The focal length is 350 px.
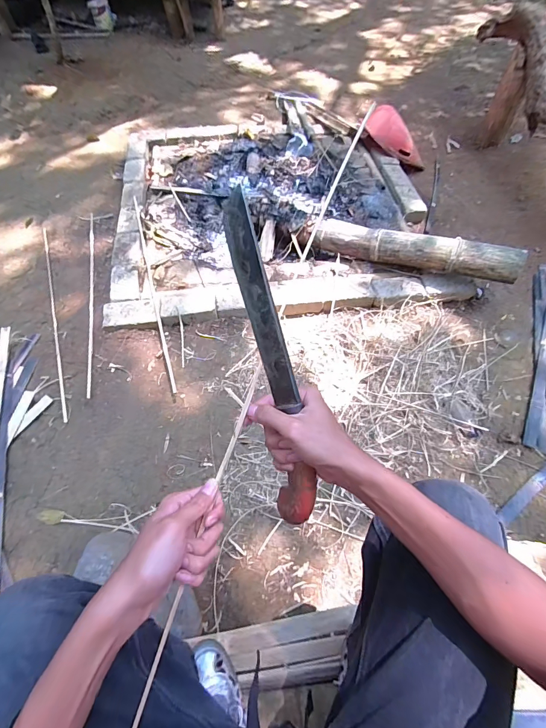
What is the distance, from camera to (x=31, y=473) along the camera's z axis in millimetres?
1044

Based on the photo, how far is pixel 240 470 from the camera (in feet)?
3.48

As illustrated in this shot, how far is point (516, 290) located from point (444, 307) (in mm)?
361

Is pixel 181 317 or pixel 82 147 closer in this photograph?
pixel 181 317

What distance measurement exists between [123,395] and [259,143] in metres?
1.65

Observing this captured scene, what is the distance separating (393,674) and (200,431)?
865 millimetres

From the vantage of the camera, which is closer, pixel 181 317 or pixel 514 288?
pixel 181 317

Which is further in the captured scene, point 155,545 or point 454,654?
point 454,654

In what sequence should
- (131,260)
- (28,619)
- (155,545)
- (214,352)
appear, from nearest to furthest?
(155,545) < (28,619) < (214,352) < (131,260)

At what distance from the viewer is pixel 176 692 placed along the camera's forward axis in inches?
15.00

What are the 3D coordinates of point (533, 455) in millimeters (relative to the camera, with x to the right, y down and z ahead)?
(810, 286, 1088)

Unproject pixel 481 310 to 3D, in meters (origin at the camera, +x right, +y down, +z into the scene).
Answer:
(0.855, -0.222, 1.438)

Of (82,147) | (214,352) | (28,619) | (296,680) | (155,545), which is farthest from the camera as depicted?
(82,147)

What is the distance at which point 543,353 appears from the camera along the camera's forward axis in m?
1.30

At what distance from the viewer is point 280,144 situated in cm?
202.7

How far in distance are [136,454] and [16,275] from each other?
1.07 meters

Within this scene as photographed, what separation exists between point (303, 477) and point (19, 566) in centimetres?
97.3

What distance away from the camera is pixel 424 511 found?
322mm

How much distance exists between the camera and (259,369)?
125.9 cm

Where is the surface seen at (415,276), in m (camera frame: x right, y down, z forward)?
(0.593, -0.362, 1.457)

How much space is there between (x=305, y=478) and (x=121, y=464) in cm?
88.7

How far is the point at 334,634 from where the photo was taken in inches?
26.31

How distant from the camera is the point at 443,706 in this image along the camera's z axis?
0.34m
